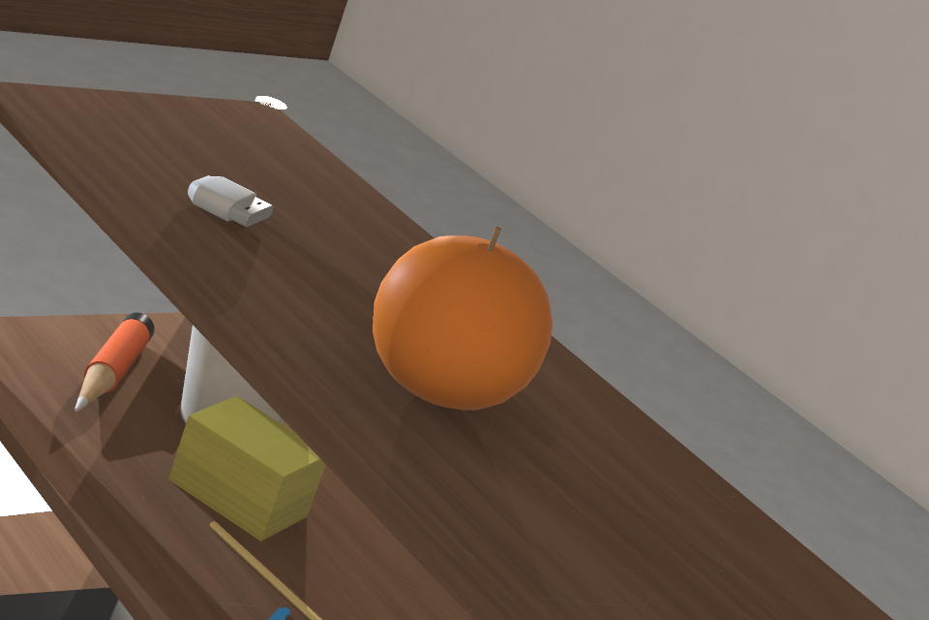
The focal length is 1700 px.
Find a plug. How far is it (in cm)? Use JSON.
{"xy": [228, 201], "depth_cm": 81.2}
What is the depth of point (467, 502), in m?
0.655
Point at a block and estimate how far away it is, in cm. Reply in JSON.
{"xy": [247, 467], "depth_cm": 83.9}
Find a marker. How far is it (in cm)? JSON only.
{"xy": [115, 357], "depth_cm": 92.1}
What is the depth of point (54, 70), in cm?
425.9
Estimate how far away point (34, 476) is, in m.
0.838
